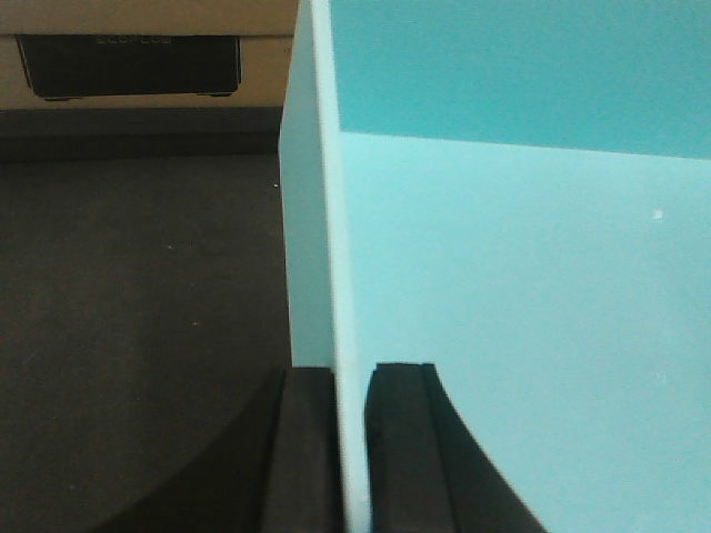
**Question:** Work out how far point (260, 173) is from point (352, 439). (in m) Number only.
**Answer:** 0.699

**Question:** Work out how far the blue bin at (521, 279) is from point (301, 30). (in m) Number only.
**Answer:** 0.139

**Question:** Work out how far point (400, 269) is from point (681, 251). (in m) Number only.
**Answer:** 0.138

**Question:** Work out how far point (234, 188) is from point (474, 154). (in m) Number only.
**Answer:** 0.549

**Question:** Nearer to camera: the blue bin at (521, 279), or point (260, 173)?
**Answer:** blue bin at (521, 279)

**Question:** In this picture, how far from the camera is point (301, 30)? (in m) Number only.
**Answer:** 0.164

